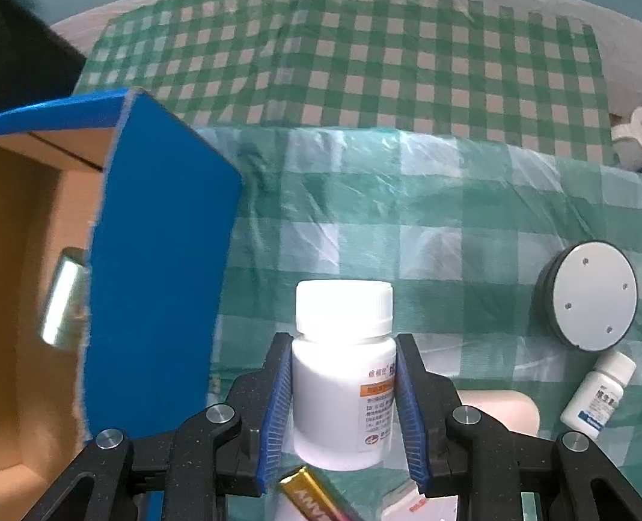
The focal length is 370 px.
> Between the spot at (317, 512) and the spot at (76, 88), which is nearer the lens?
spot at (317, 512)
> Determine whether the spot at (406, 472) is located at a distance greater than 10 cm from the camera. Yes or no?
Yes
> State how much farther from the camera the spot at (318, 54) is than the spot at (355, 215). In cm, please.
37.1
